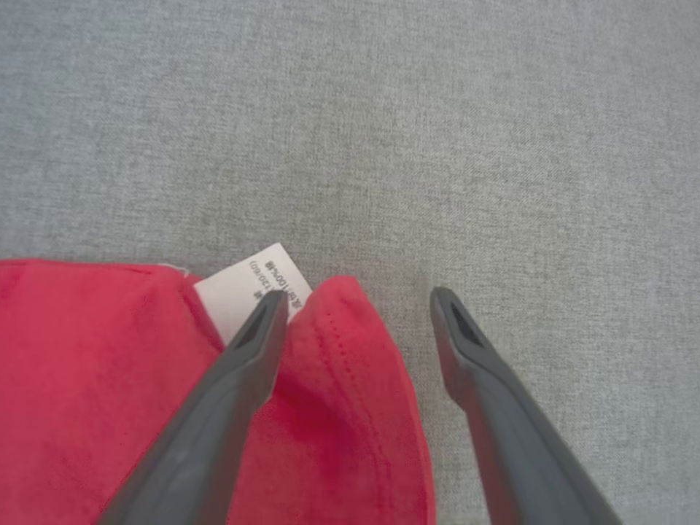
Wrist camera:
1. Point (x=66, y=233): less than 90 mm from camera? Return a boolean.
False
2. Is point (x=134, y=70) nearer than 60 mm to the camera or not? Return a boolean.
False
3. Estimate the camera's range to point (x=572, y=71). (Unit: mm) Just the number.
153
4. How far does point (x=464, y=93) lie from the point of view of this shot? (Unit: mm) Just the number.
143
5. From this vantage point, how far off is point (x=666, y=473)? (Unit: mm) Just the number.
127
6. Give me the range from the camera to point (x=34, y=28). (Unit: mm) Just the number.
131
7. camera to point (x=359, y=168) distance pls
(Unit: mm) Just the number.
132
8. Between point (x=359, y=168) and point (x=666, y=473), what's the distance? (Unit: mm) Just the number.
172
